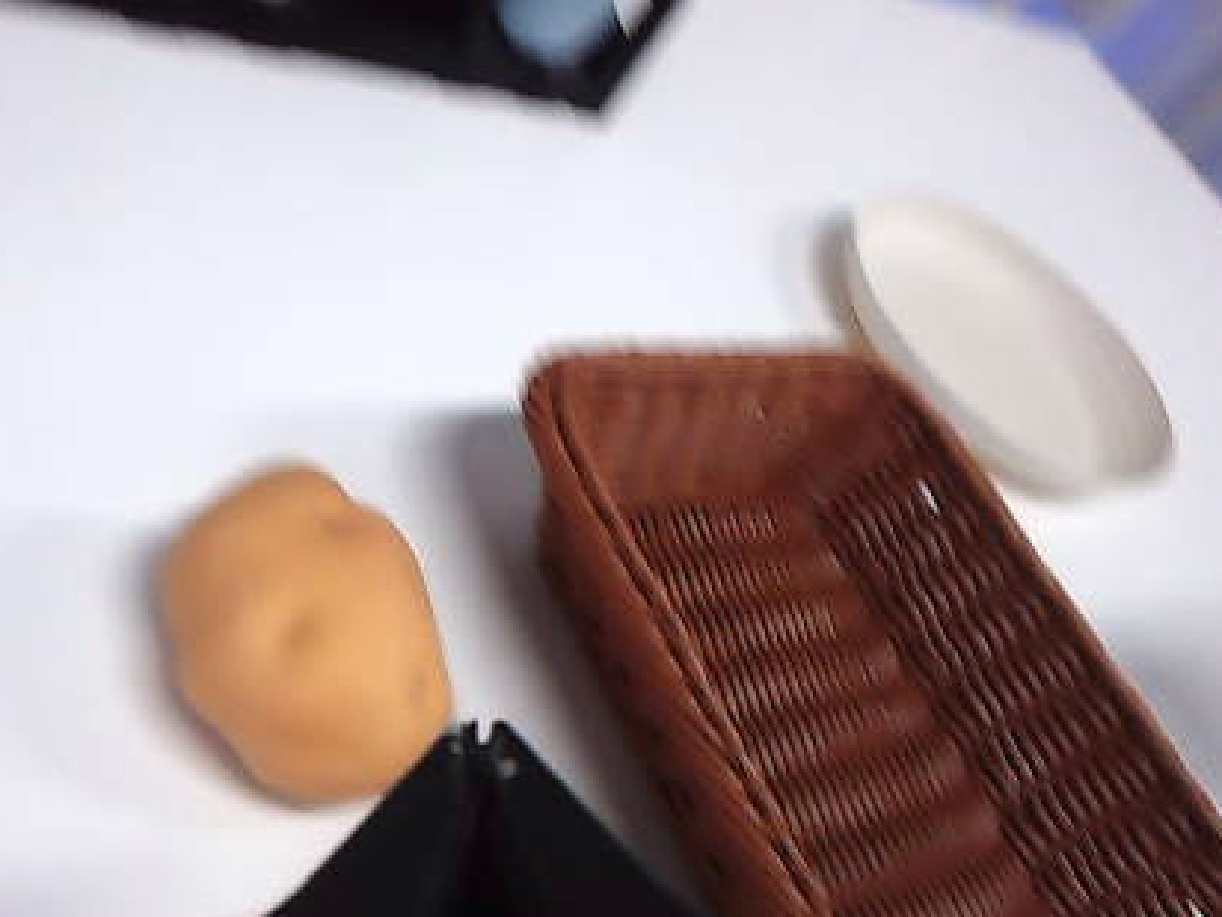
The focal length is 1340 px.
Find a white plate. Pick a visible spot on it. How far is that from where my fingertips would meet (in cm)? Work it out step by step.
Where the fingertips would meet: at (478, 769), depth ≈ 13.3 cm
White plate: at (1003, 336), depth ≈ 72.2 cm
Ahead = object depth - fingertip depth = 72.2 - 13.3 = 58.9 cm
Right of the fingertips ≈ 28.0 cm
Down from the fingertips ≈ -11.3 cm
Straight-line distance = √(ahead² + right² + down²) = √(58.9² + 28.0² + (-11.3)²) = 66.2 cm
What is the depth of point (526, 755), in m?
0.122
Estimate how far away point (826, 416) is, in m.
0.497
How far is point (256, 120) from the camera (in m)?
0.532
